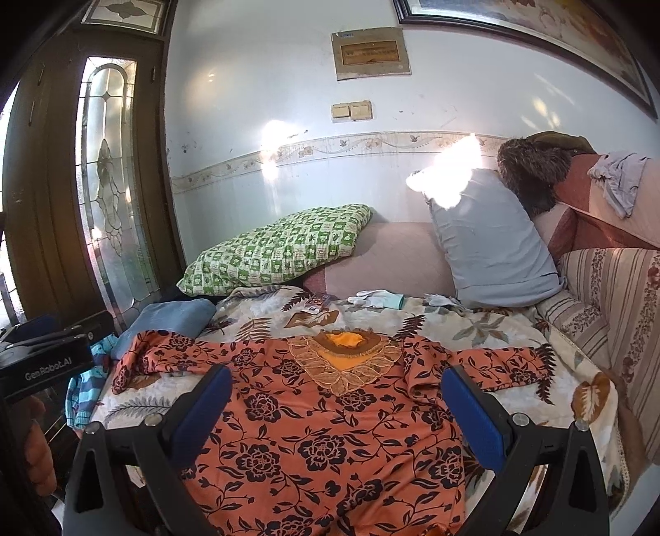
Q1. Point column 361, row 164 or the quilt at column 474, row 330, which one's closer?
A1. The quilt at column 474, row 330

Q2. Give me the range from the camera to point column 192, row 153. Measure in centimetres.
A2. 110.9 cm

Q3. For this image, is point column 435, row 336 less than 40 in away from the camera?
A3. Yes

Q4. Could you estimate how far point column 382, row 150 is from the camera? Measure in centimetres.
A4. 91.7 cm

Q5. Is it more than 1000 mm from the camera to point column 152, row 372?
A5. No

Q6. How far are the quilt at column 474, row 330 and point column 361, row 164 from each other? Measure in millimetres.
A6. 780 mm

